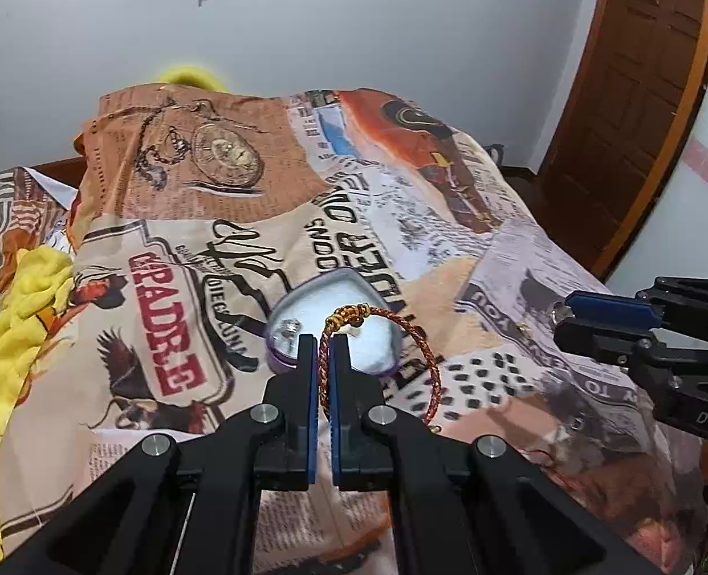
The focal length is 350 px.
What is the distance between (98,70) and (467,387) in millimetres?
1444

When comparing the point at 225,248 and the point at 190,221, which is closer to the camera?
the point at 225,248

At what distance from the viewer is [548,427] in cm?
21.0

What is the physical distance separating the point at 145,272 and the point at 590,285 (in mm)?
501

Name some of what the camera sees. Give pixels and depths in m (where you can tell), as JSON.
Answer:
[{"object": "red-and-gold cord bracelet", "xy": [430, 355]}, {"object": "purple heart-shaped box", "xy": [370, 296]}, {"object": "yellow cloth", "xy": [0, 346]}, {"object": "wooden door", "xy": [637, 60]}, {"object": "printed bedspread", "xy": [188, 244], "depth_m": 0.407}]

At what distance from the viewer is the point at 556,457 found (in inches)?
7.51

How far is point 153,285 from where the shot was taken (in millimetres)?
262

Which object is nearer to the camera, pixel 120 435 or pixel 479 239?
pixel 120 435

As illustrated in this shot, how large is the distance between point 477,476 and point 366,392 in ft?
0.13

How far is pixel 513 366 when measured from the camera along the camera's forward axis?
0.834 feet

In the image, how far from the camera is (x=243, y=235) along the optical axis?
0.40 metres

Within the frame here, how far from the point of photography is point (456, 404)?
22.0cm

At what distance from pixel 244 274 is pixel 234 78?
1166 mm

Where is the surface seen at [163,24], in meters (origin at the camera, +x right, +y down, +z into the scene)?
(-0.654, -0.913, 0.826)

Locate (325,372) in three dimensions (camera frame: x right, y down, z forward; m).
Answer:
(-0.009, 0.029, 0.114)

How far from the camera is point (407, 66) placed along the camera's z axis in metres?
1.31

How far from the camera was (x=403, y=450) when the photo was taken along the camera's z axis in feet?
0.23

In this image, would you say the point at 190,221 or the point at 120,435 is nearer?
the point at 120,435
